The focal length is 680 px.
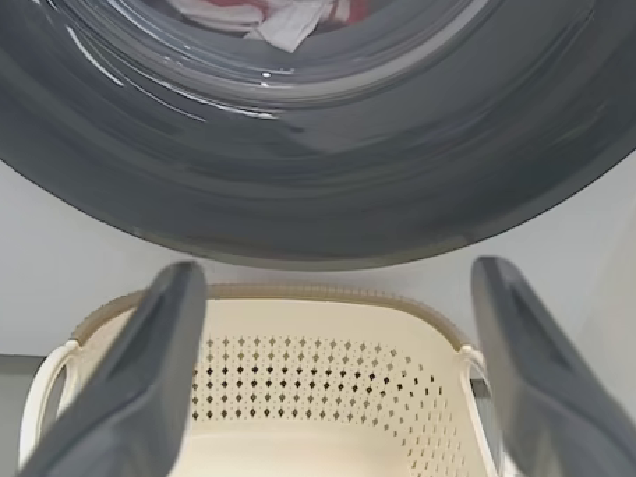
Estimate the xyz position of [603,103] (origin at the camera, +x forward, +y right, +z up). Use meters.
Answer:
(0.341, 0.146, 0.069)

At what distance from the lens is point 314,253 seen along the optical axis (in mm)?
373

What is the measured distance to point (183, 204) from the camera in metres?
0.384

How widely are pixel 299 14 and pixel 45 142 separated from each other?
162 millimetres

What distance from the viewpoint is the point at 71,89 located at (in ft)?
1.234

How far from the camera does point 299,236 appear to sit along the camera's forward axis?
0.377 m

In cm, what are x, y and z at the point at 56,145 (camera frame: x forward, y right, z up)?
(38.0, -14.5, 5.2)

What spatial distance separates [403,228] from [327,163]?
0.058m

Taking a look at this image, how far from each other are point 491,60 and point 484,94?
19 millimetres

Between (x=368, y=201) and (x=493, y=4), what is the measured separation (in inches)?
5.20

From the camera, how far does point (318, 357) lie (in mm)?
512

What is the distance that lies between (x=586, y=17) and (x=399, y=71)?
0.105 m

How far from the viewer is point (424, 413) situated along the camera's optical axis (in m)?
0.457

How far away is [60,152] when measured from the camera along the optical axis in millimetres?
381

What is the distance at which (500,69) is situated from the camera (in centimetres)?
37.4

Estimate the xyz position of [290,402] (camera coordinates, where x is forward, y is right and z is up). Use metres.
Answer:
(0.531, -0.020, -0.125)

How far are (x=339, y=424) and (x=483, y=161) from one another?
25.3cm

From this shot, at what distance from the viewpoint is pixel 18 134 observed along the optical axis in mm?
376
